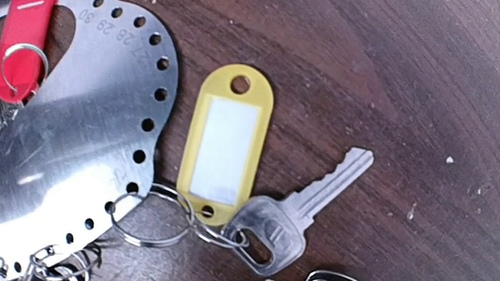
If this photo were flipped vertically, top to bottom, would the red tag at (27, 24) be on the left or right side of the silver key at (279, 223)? left
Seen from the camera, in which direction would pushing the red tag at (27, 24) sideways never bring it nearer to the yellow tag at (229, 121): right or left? left
